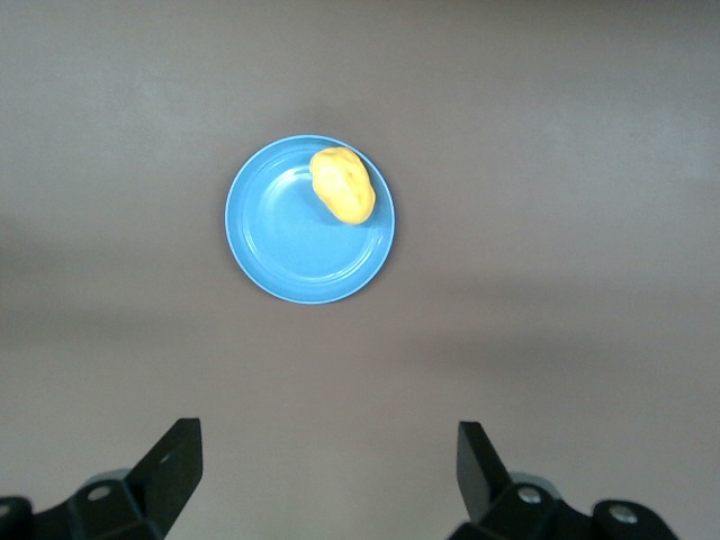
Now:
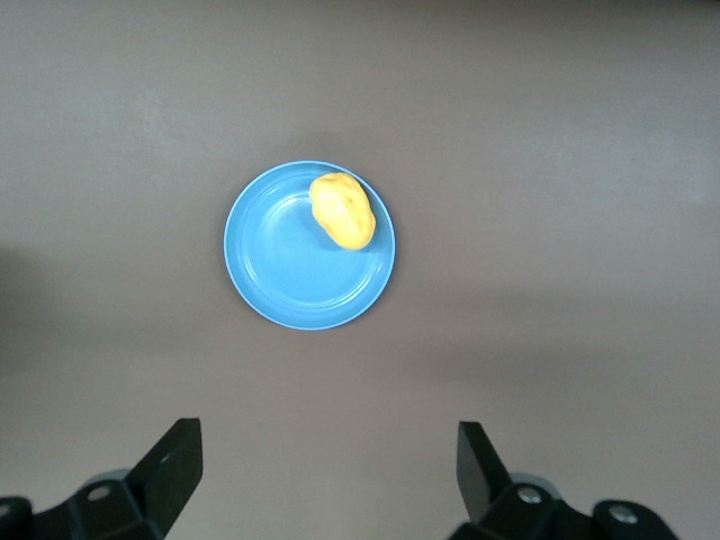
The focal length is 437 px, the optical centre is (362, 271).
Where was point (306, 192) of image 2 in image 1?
[307, 167]
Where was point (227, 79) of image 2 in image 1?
[227, 53]
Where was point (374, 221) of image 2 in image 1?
[373, 195]
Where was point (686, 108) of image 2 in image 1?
[686, 83]
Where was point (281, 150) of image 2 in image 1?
[282, 124]
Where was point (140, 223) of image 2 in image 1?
[141, 198]
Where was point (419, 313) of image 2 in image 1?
[418, 287]
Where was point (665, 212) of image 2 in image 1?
[663, 187]
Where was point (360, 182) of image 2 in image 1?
[360, 157]
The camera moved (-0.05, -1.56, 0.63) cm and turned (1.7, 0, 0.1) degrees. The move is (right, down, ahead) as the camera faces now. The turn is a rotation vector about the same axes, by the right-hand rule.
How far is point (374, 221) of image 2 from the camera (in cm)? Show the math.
Same point in image 1: (373, 195)
Lens distortion: small
Corrected for the turn = (373, 195) rotated by (-1.7, 0, -0.1) degrees = (373, 208)
Shift in y = 208 - 221 = -13 px
Pixels from centre = 208 - 271 = -63 px
Depth = (focal length * move down - pixels from centre * move ahead) / shift = (437 * (-1.56) - (-63) * 0.63) / (-13) = (-681.72 - (-39.69)) / (-13) = -642.03 / (-13) = 49.4 cm
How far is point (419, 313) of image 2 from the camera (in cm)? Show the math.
Same point in image 1: (418, 287)
Lens distortion: small
Corrected for the turn = (418, 287) rotated by (-1.7, 0, -0.1) degrees = (418, 300)
Shift in y = 300 - 313 = -13 px
Pixels from centre = 300 - 271 = 29 px
Depth = (focal length * move down - pixels from centre * move ahead) / shift = (437 * (-1.56) - 29 * 0.63) / (-13) = (-681.72 - 18.27) / (-13) = -699.99 / (-13) = 53.8 cm
